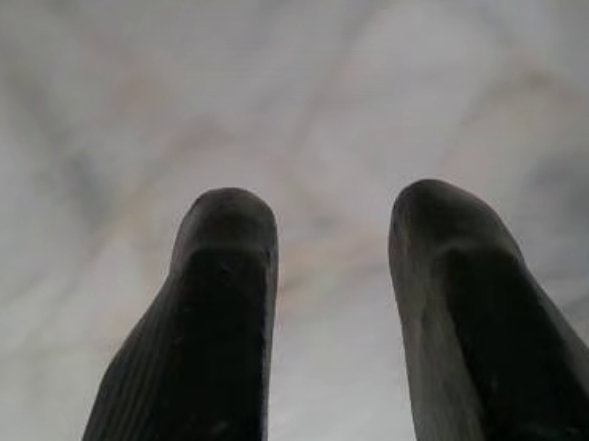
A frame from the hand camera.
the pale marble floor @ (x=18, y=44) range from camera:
778 millimeters
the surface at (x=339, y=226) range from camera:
692 millimeters
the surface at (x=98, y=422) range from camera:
77 millimeters
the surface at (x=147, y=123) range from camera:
755 millimeters
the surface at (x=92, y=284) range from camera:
746 millimeters
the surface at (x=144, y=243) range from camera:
739 millimeters
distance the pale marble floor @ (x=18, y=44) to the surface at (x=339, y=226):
459 millimeters
